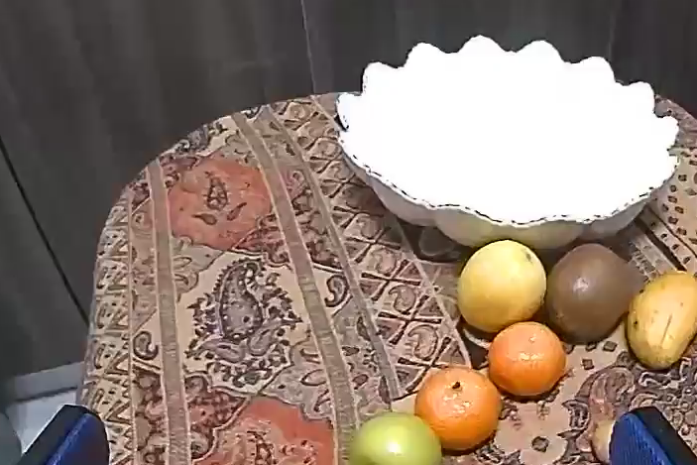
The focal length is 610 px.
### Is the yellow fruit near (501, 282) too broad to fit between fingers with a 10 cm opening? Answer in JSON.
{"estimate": false}

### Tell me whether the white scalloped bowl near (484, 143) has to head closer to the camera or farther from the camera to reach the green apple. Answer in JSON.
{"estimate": "closer"}

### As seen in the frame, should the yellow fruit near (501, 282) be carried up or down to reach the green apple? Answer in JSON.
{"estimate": "down"}

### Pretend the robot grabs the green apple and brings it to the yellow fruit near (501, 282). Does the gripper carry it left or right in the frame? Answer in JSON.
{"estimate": "right"}

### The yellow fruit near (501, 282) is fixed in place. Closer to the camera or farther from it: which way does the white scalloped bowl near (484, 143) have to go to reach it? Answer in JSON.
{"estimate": "closer"}

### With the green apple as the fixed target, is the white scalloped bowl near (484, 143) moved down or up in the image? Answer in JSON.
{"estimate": "down"}

